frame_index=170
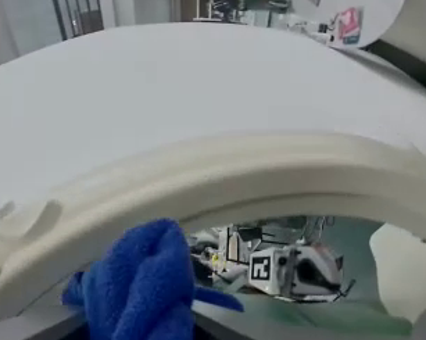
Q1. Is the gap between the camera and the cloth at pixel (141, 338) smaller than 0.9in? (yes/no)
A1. No.

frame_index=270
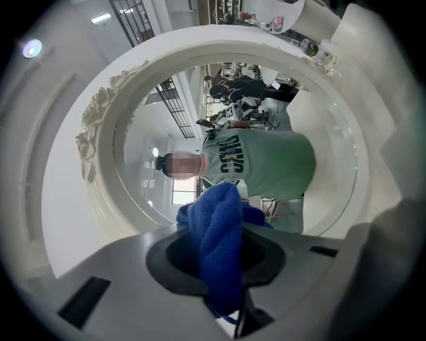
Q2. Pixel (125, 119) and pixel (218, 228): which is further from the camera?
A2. That would be pixel (125, 119).

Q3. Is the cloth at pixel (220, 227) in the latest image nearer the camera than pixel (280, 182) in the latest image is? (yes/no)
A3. Yes.

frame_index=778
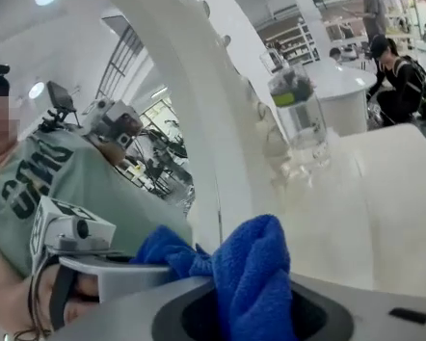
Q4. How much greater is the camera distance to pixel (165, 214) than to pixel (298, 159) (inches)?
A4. 9.2in more distance.

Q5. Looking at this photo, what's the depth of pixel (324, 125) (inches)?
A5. Depth: 7.2in.

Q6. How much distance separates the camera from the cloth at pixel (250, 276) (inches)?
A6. Around 2.5in.

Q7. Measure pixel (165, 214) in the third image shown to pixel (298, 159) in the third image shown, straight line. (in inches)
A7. Roughly 16.6in in a straight line.

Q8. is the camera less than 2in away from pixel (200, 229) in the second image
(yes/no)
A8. No.

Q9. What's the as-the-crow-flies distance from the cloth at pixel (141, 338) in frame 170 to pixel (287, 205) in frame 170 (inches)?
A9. Roughly 6.3in.

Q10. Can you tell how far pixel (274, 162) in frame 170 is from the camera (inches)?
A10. 6.2in from the camera.

